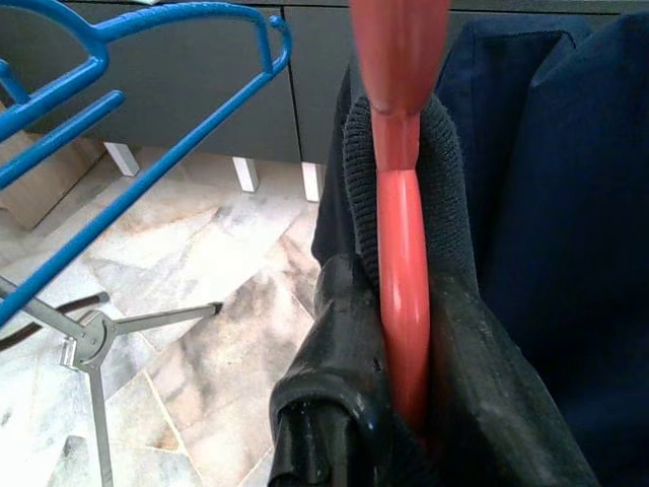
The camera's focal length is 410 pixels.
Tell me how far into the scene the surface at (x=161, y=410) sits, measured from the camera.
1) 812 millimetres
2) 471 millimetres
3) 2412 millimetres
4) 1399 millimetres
1

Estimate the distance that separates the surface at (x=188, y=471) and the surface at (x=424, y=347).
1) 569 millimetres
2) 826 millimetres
2

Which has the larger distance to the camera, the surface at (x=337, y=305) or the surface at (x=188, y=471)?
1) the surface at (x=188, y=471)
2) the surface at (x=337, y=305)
1

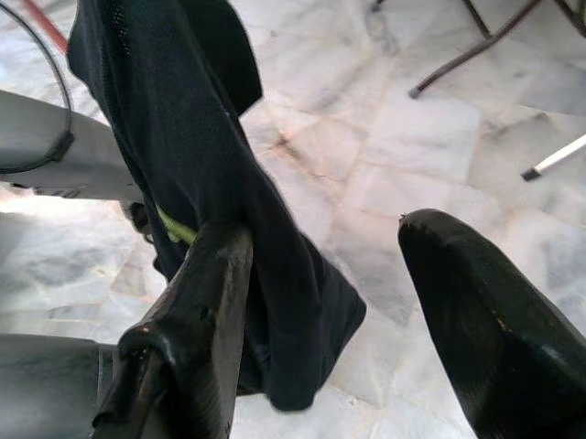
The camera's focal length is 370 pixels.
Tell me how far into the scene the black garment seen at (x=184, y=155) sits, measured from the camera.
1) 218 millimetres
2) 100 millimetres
2

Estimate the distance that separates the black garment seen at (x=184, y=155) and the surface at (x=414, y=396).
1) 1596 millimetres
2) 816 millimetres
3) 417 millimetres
2

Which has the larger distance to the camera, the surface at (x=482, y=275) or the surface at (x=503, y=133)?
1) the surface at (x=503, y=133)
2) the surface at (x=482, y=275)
1

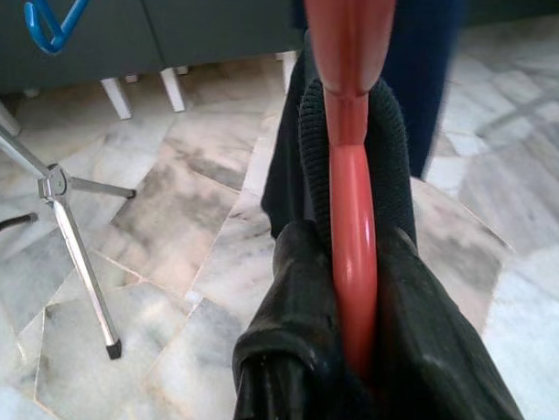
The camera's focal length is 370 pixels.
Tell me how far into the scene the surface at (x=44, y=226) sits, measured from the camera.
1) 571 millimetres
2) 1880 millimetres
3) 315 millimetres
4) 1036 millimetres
4

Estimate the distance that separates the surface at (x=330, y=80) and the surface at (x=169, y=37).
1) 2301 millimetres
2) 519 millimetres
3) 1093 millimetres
3

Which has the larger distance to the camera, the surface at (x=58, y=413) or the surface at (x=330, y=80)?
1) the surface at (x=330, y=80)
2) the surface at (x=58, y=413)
2

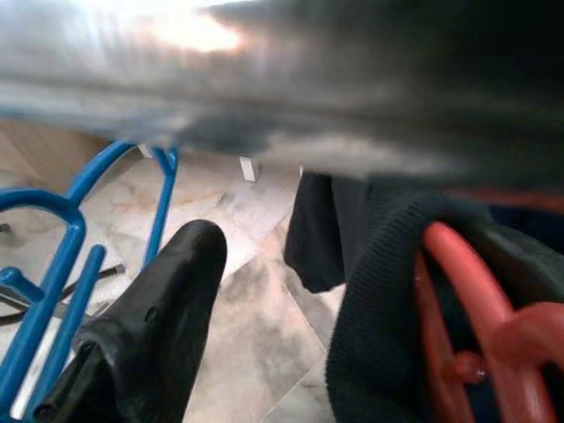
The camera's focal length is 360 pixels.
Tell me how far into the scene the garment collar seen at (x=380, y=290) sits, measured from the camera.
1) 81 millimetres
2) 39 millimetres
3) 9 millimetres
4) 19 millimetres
1

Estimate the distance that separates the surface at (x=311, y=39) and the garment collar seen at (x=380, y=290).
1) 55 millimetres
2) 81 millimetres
1

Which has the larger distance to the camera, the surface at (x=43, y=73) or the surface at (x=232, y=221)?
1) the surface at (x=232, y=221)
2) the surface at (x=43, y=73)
1

